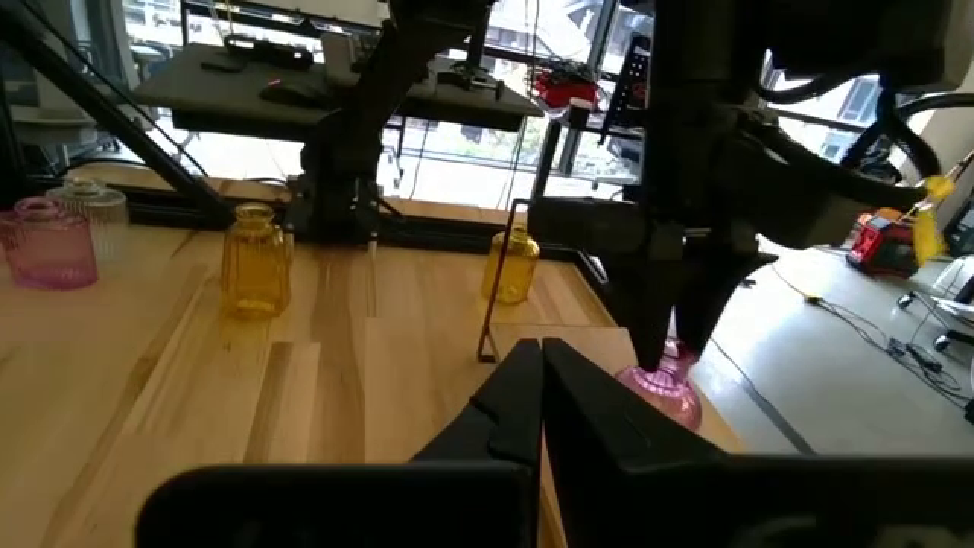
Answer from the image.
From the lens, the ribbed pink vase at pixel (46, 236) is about 46 cm away.
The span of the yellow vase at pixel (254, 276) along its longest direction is 11 cm.
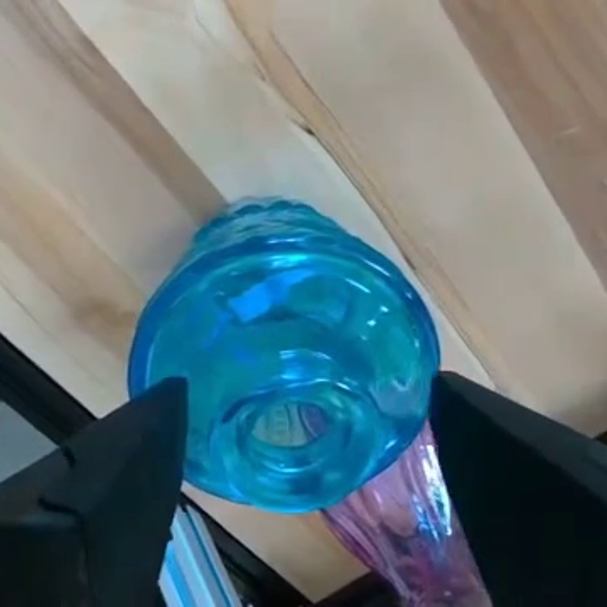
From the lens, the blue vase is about 11 cm away.
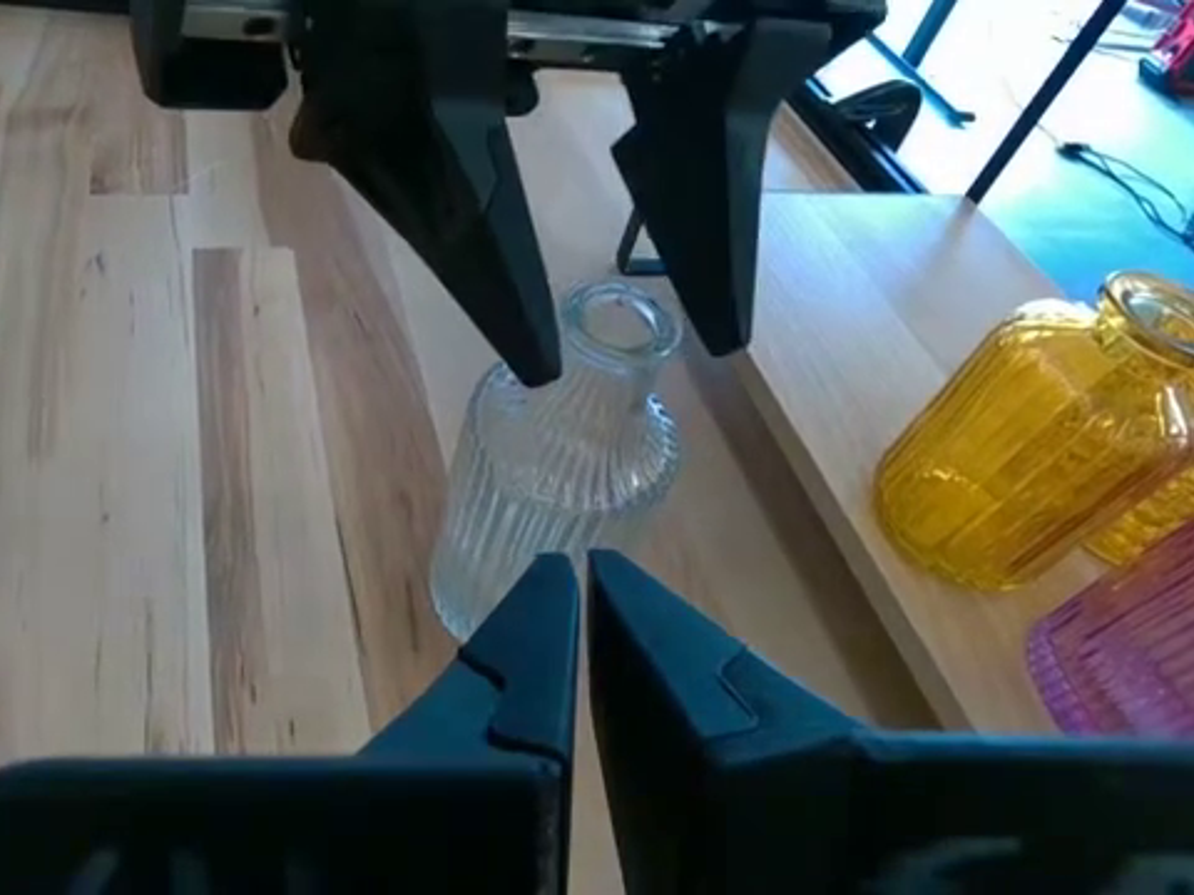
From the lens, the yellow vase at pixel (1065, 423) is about 22 cm away.
